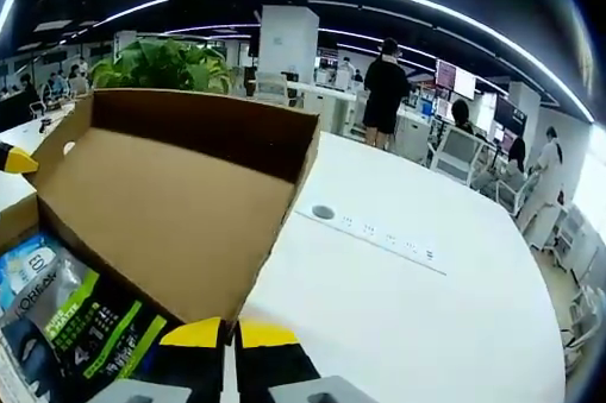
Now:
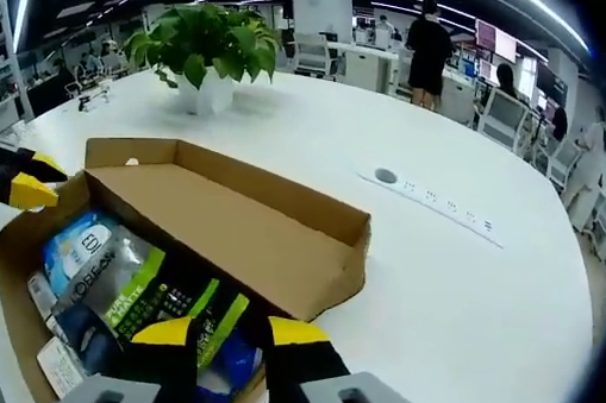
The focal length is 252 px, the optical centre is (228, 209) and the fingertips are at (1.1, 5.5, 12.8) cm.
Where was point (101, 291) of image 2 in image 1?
[43, 307]
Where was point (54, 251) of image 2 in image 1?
[3, 268]
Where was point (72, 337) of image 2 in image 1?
[15, 347]
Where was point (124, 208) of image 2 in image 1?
[67, 232]
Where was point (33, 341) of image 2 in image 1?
out of view
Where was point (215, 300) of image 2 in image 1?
[137, 319]
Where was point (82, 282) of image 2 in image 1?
[27, 298]
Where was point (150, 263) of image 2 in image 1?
[86, 283]
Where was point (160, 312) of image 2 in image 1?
[91, 327]
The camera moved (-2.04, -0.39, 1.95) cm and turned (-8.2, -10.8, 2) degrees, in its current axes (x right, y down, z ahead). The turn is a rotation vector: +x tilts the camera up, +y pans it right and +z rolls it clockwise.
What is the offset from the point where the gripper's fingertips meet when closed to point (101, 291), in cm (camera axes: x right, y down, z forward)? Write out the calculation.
Match in image 1: (43, 307)
Lens distortion: too large to triangulate
Depth by eye ≈ 18.6 cm
Right of the camera ≈ -10.7 cm
Down from the camera ≈ 7.0 cm
From the fingertips = (right, down, depth) - fingertips = (-10.7, 7.0, 18.6) - (1.1, 5.5, 12.8) = (-11.8, 1.5, 5.8) cm
Between the fingers? no
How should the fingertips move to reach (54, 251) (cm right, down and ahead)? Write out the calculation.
Match in image 1: (3, 268)
Lens distortion: too large to triangulate
Depth by eye ≈ 25.4 cm
Right of the camera ≈ -21.5 cm
Down from the camera ≈ 5.2 cm
From the fingertips = (right, down, depth) - fingertips = (-21.5, 5.2, 25.4) - (1.1, 5.5, 12.8) = (-22.6, -0.3, 12.6) cm
Between the fingers? no
